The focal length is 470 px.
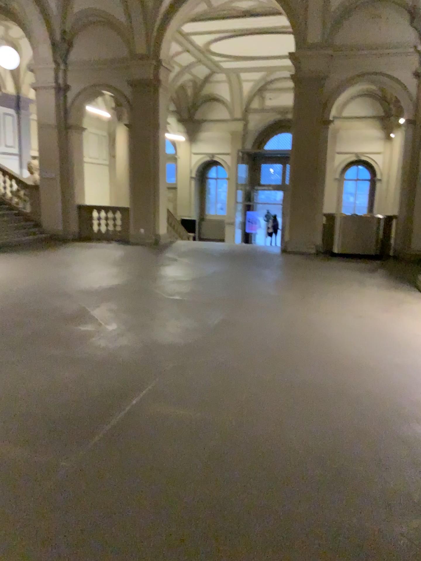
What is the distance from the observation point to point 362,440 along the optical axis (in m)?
2.96

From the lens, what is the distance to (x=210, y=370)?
4047 mm

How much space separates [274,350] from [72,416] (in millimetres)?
2093

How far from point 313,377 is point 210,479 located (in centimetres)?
170

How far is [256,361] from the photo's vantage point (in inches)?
168

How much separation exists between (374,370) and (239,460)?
6.34 feet

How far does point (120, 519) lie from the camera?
7.23 ft

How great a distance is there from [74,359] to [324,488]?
2.53m

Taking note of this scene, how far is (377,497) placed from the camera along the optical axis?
241cm

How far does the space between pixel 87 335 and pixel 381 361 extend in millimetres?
2899

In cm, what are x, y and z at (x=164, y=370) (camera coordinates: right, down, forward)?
(-39, 82, 402)

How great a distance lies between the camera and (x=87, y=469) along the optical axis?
258 centimetres

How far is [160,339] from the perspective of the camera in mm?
4781

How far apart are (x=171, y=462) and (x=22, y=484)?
2.60 feet

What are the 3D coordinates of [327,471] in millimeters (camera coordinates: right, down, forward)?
(658, 1106, 2631)

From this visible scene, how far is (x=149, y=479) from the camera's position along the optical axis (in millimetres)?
2506

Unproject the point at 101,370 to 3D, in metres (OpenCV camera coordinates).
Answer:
(-0.92, 0.81, 3.96)

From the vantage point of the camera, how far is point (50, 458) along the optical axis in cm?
268
